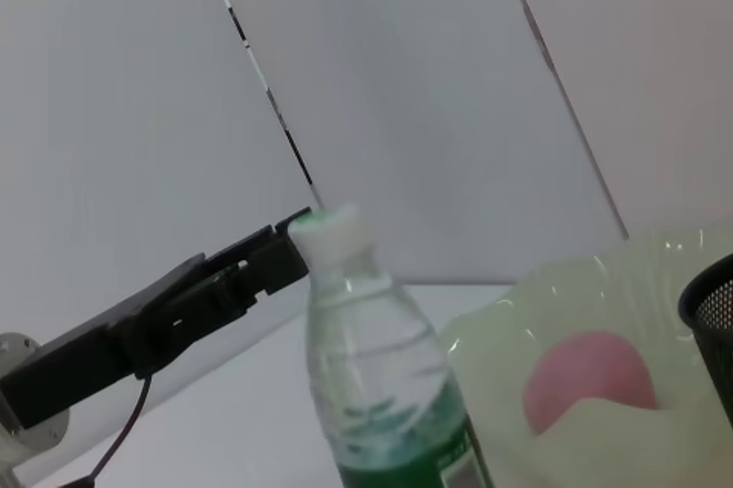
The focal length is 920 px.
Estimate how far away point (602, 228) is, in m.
0.68
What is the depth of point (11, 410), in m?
0.41
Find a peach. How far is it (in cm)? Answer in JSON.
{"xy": [588, 384], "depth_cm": 47.8}
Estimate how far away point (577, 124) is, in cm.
64.8
